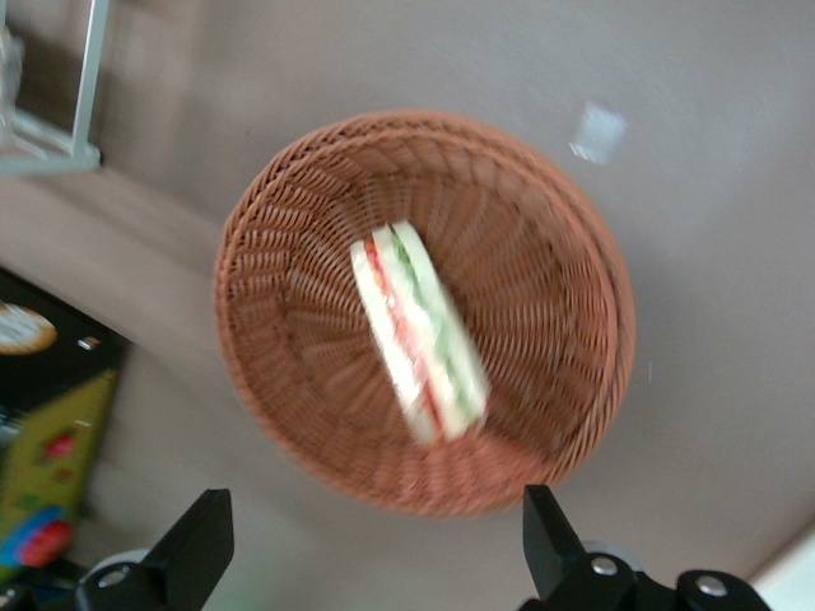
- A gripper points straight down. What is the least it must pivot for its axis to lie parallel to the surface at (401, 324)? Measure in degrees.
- 68°
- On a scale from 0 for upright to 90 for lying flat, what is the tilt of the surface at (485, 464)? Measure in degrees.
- 40°
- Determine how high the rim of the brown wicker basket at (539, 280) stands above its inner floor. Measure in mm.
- 52 mm
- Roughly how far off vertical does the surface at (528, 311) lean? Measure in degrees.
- 81°
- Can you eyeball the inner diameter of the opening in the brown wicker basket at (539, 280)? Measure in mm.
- 272 mm
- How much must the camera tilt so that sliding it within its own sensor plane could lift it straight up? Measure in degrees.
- 67°
